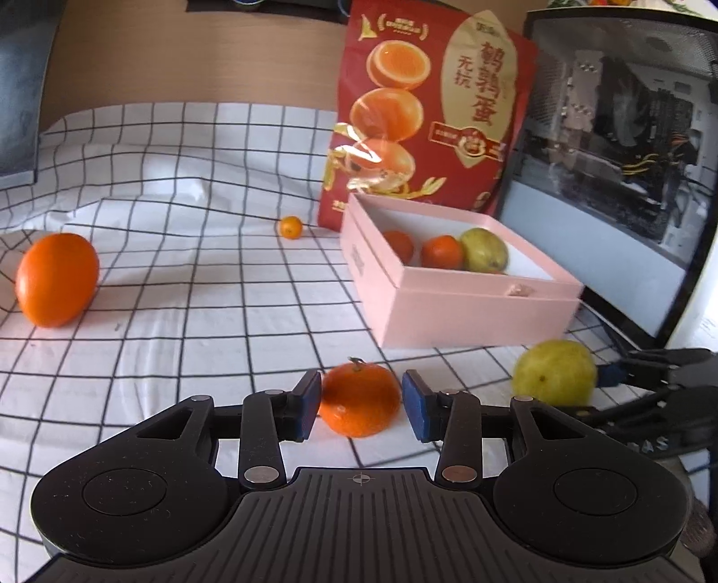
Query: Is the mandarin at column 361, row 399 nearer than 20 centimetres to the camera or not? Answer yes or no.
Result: Yes
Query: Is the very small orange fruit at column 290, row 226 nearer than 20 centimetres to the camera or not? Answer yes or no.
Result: No
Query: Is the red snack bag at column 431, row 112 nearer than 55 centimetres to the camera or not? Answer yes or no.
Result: Yes
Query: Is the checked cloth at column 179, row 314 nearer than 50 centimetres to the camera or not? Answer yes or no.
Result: Yes
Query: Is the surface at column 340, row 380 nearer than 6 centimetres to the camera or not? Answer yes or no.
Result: No
